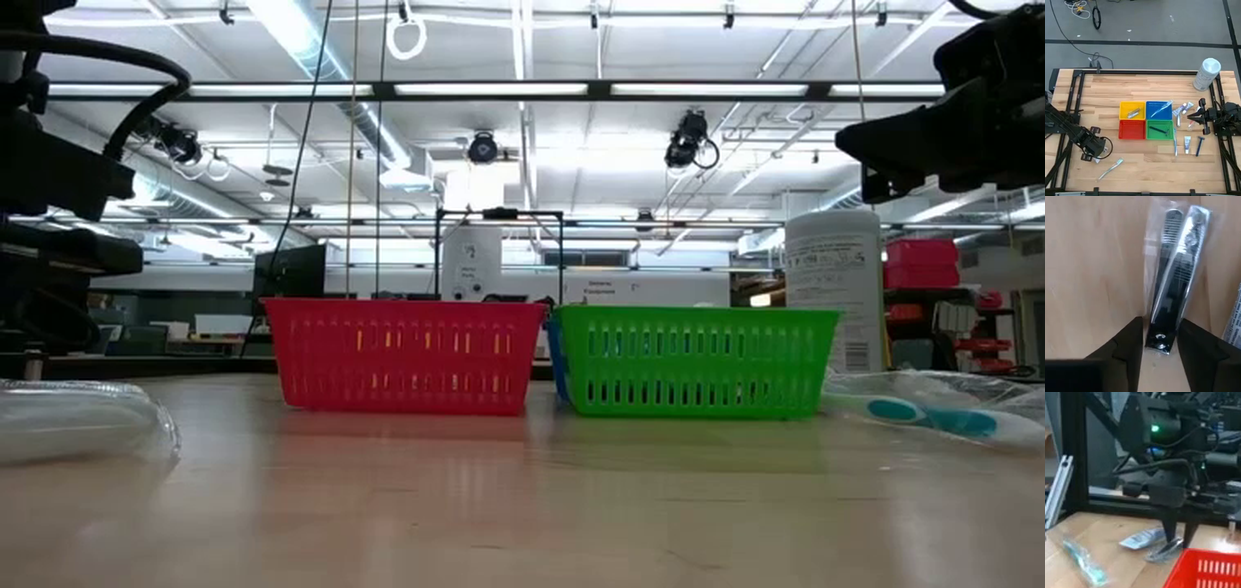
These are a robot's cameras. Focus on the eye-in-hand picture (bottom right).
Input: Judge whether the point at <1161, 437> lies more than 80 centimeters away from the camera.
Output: No.
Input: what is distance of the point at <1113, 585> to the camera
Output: About 51.9 centimeters.
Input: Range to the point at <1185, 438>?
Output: 56.8 centimeters, roughly.
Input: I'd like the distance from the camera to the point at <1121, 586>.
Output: About 51.9 centimeters.
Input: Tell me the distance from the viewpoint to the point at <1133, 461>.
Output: Roughly 59.4 centimeters from the viewpoint.
